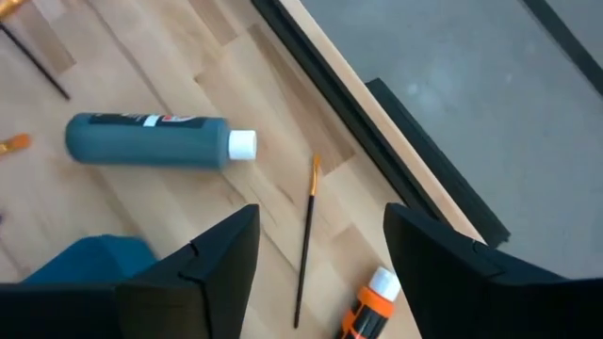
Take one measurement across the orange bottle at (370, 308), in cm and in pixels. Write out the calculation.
Physical size ≈ 3.2 cm
Edge pixels: (356, 300), (388, 319)
Size in the image = √((388 - 356)² + (319 - 300)²) = 37 px
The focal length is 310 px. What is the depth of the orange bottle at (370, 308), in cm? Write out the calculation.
Depth = focal length · physical size / size in the image = 310 · 3.2 / 37 = 26.8 cm
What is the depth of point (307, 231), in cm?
30.7
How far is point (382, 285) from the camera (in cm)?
27.8
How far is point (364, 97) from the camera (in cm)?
31.3
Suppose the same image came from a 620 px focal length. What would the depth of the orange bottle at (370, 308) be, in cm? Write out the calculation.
Depth = focal length · physical size / size in the image = 620 · 3.2 / 37 = 53.6 cm
